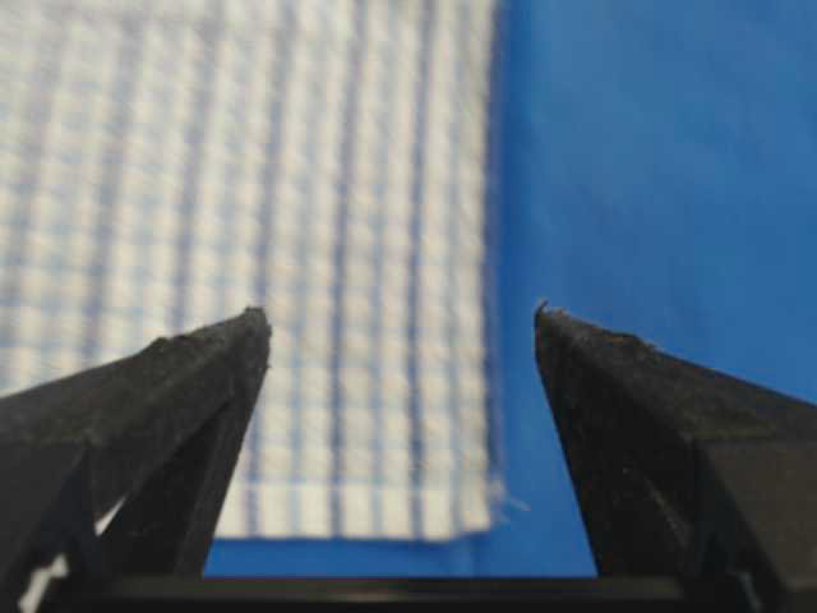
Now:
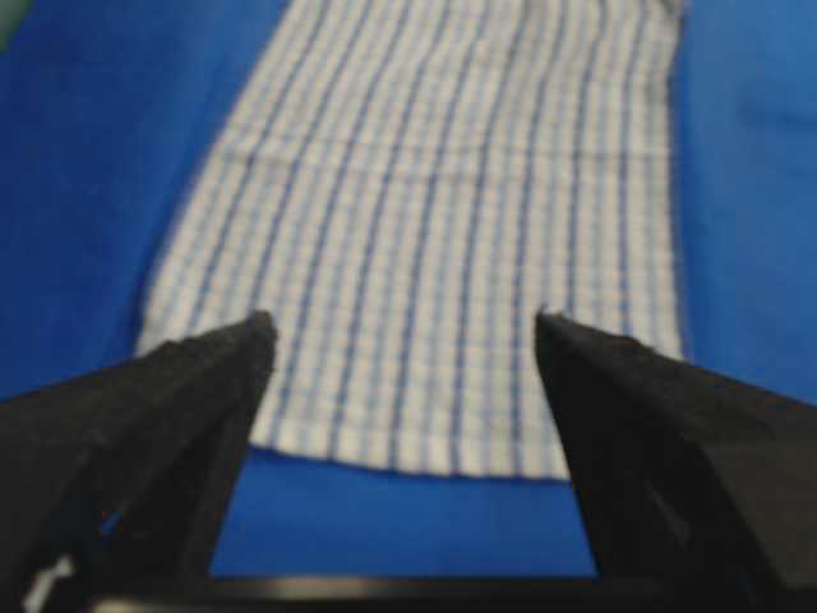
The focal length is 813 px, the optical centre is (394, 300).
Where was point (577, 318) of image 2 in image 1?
[347, 282]
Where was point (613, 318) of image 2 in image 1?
[398, 280]
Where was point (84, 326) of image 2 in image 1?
out of view
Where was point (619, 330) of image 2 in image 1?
[404, 300]
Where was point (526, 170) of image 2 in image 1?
[285, 12]
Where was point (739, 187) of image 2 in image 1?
[583, 63]
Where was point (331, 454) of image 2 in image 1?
out of view
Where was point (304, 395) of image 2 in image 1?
out of view
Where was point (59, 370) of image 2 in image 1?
out of view
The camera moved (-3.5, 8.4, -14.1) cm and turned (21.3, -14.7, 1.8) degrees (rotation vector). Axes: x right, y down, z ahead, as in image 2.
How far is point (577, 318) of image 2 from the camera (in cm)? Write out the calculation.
In image 1: (347, 282)
Lens distortion: small
With the camera's turn undone = (347, 282) rotated by (-21.3, 14.7, -1.8) degrees = (569, 599)
Disparity in y = 599 - 318 = 281 px
Pixels from centre = 599 - 300 = 299 px
Depth = (focal length * move down - pixels from centre * move ahead) / disparity = (813 * 8.4 - 299 * (-14.1)) / 281 = (6829.2 - (-4215.9)) / 281 = 11045.1 / 281 = 39.3 cm
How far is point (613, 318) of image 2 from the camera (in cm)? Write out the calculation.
In image 1: (398, 280)
Lens distortion: small
With the camera's turn undone = (398, 280) rotated by (-21.3, 14.7, -1.8) degrees = (626, 597)
Disparity in y = 597 - 318 = 279 px
Pixels from centre = 597 - 300 = 297 px
Depth = (focal length * move down - pixels from centre * move ahead) / disparity = (813 * 8.4 - 297 * (-14.1)) / 279 = (6829.2 - (-4187.7)) / 279 = 11016.9 / 279 = 39.5 cm
